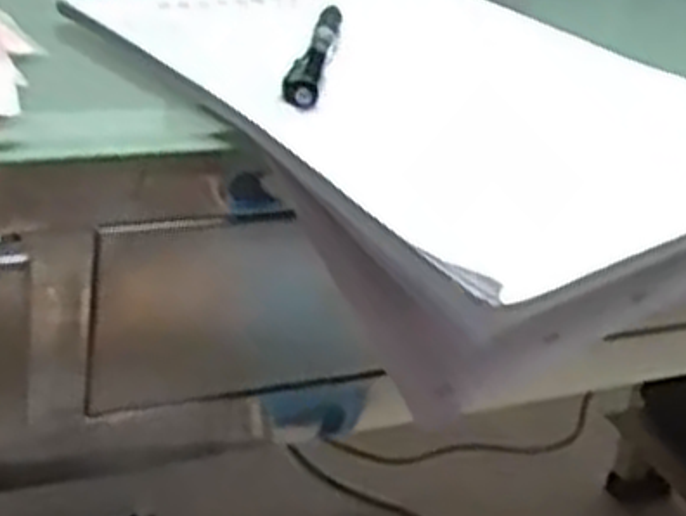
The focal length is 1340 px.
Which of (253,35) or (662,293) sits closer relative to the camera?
(662,293)

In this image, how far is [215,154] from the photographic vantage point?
1.734 feet

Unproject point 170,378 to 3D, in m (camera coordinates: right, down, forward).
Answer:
(-0.074, 0.052, 0.582)

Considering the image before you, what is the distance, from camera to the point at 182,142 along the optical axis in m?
0.518

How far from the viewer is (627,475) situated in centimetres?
161.0

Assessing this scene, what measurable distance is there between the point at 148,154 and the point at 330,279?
104mm

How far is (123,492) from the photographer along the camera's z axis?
131.0 cm

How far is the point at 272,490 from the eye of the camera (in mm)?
1397

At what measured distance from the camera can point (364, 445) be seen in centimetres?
146.0

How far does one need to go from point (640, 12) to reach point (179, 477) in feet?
2.069

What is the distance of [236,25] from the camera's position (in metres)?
0.674

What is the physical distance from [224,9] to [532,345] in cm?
25.9

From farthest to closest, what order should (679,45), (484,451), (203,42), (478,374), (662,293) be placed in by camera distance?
(484,451)
(679,45)
(203,42)
(662,293)
(478,374)

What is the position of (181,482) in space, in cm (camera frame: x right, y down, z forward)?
(-16.0, 22.2, 134.4)

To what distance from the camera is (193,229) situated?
1.780 ft

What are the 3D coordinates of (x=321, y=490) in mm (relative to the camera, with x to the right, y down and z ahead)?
(-22, 244, 1414)

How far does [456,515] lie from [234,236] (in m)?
1.093

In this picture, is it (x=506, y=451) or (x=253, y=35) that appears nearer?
(x=253, y=35)

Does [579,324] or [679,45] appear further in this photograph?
[679,45]

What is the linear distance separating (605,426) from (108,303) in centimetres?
112.2

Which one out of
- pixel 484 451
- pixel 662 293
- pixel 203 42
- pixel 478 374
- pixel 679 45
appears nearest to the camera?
pixel 478 374

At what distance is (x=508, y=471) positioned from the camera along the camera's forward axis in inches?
62.08
